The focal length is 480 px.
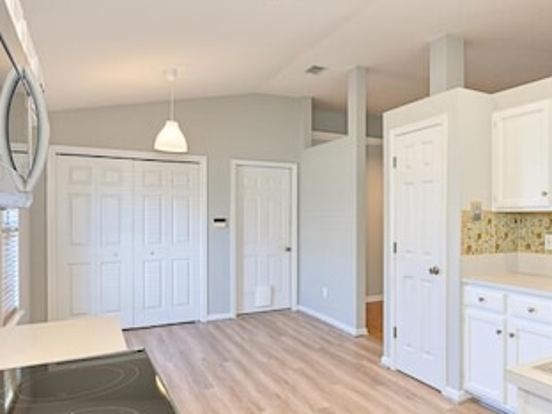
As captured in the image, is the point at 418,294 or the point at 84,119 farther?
the point at 84,119

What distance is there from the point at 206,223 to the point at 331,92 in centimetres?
218

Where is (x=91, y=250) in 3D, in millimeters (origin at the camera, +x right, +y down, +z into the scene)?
(-1850, 465, 5679)

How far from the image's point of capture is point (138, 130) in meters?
5.81

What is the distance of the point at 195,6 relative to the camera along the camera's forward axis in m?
3.04

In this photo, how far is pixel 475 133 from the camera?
10.3ft

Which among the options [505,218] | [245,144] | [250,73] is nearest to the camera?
[505,218]

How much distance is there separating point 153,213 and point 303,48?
2.69m

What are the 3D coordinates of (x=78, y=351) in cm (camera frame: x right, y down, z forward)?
(-59, 45, 169)

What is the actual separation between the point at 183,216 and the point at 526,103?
4.13 m

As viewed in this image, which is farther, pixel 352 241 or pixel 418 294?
pixel 352 241

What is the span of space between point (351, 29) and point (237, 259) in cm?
327

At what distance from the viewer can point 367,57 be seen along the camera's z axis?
14.5ft

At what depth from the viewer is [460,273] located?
3098 millimetres

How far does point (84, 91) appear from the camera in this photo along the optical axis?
15.9ft

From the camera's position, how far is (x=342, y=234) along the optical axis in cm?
528

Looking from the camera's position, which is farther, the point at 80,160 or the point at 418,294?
the point at 80,160

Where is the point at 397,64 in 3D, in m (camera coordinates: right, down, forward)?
(1.20, -1.40, 4.57)

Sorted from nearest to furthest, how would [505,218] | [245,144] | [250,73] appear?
[505,218] < [250,73] < [245,144]

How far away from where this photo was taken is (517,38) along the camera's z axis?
3534 mm

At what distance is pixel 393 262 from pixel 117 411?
9.76ft

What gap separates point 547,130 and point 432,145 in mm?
823

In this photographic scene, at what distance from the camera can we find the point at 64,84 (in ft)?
14.6
